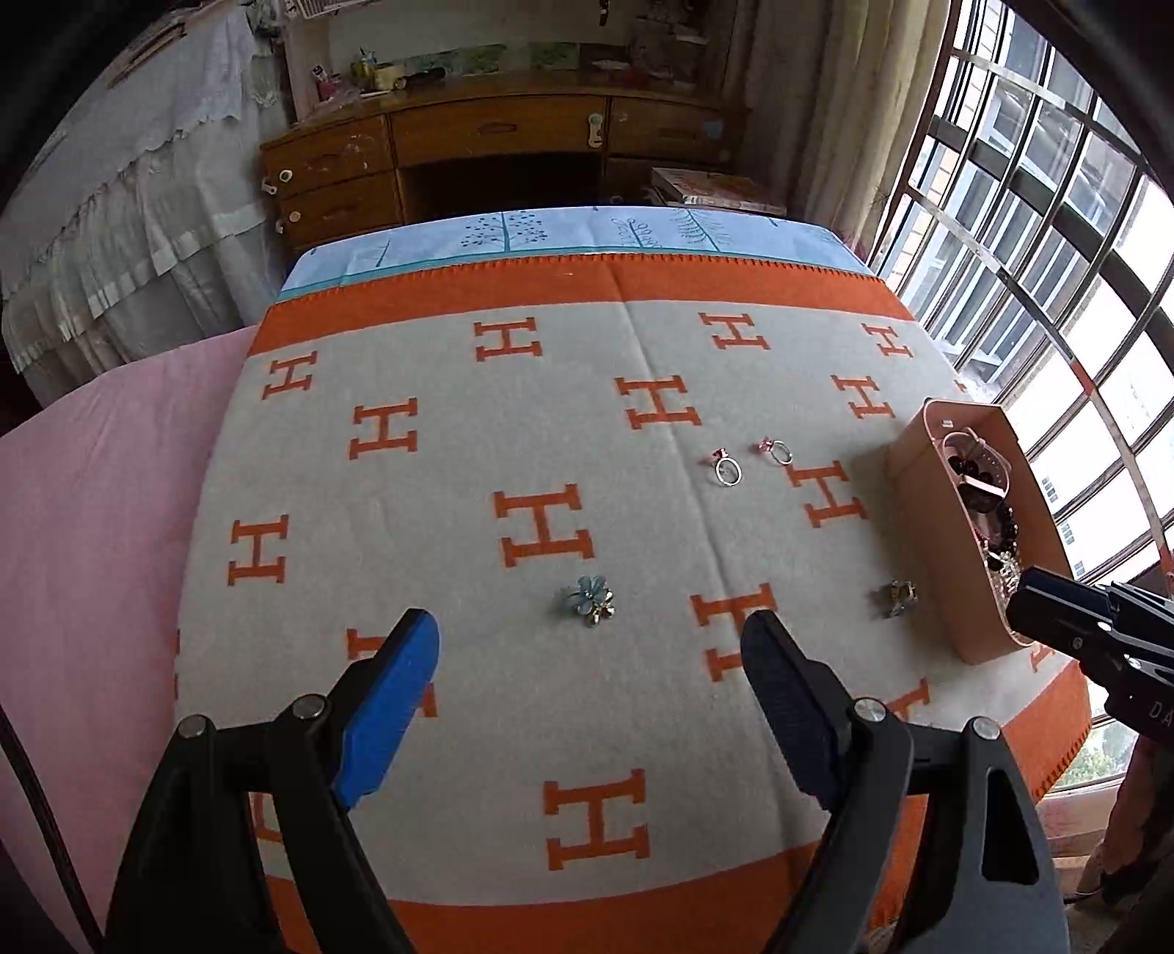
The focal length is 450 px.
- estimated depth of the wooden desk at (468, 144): 782 mm.
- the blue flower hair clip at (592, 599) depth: 208 mm.
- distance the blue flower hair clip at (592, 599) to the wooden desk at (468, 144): 1071 mm.
